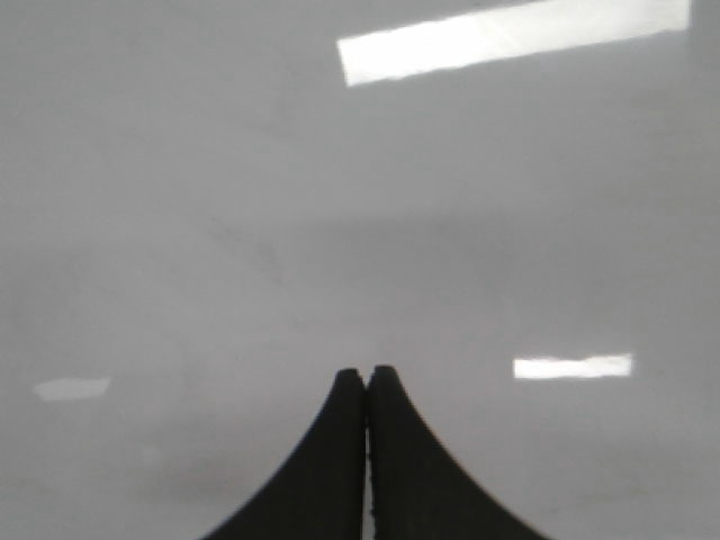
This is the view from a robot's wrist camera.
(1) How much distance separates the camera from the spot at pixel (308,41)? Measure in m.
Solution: 0.195 metres
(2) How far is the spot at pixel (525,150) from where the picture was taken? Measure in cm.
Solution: 17.7 centimetres
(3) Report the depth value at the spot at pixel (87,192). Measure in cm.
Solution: 20.5 centimetres
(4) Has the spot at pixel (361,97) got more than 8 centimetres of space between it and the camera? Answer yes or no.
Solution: Yes
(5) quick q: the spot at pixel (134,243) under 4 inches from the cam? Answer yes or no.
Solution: No
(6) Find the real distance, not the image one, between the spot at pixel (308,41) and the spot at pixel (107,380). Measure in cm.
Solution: 14.0 centimetres
